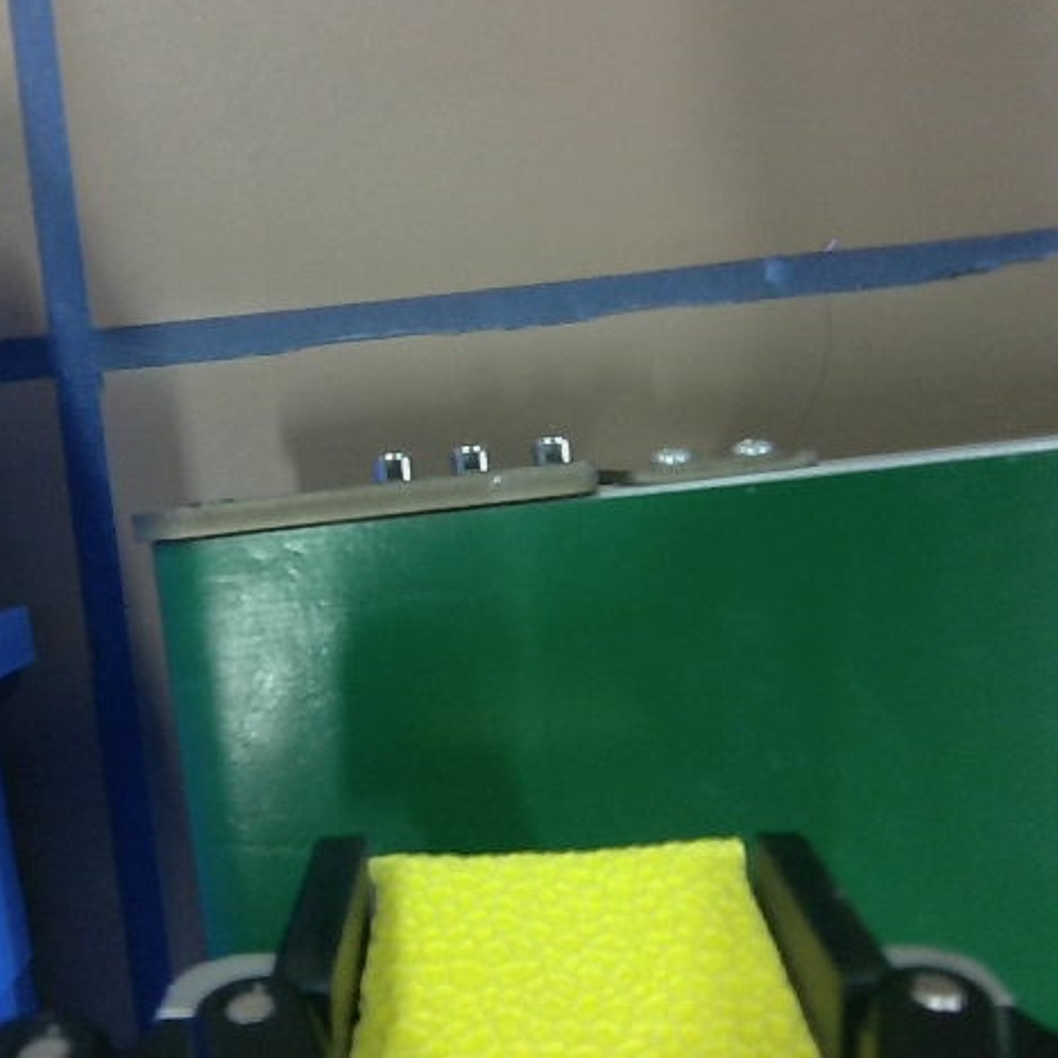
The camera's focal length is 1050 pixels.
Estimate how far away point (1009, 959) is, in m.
0.18
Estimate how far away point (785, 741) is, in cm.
18.2
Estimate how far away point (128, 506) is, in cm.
24.9
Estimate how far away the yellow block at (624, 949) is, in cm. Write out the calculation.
True size ≈ 5.2 cm
Opposite edges: (370, 949), (775, 949)
Apparent size = 775 − 370 = 405 px
Distance = focal length × true size ÷ apparent size = 1050 × 5.2 ÷ 405 = 13.5 cm
